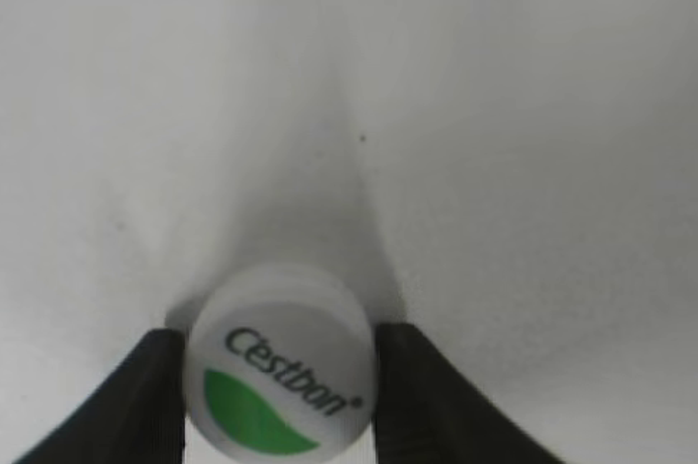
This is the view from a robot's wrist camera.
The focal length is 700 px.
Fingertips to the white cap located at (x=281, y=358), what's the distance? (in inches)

0.7 inches

